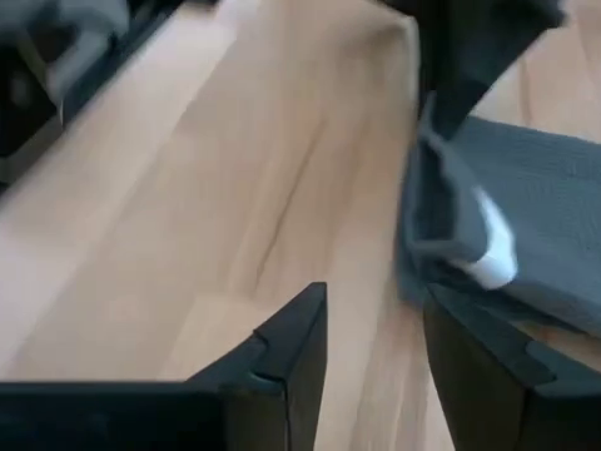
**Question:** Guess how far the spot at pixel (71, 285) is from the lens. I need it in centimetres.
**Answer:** 16.3 cm

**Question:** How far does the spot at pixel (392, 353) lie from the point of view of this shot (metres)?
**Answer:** 0.152 m

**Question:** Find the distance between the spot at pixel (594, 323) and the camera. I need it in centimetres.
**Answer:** 15.7 cm

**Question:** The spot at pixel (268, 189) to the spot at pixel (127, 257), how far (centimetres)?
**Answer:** 6.7 cm

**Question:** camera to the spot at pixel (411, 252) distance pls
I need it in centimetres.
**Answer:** 17.6 cm

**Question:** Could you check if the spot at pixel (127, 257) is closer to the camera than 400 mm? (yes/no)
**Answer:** Yes

